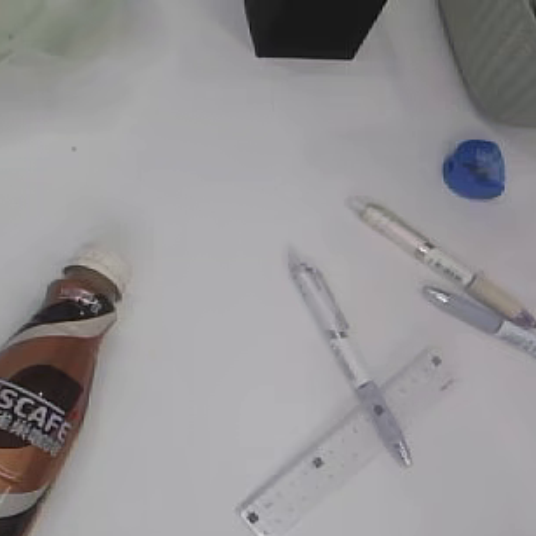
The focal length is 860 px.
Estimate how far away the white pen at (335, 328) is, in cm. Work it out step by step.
Actual size ≈ 14.6 cm
Opposite edges: (295, 255), (409, 465)
Size in pixels = √((409 - 295)² + (465 - 255)²) = 239 px
Depth = focal length · actual size / size in pixels = 860 · 14.6 / 239 = 52.5 cm
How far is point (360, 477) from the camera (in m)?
0.50
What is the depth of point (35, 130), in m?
0.50
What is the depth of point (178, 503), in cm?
46.5
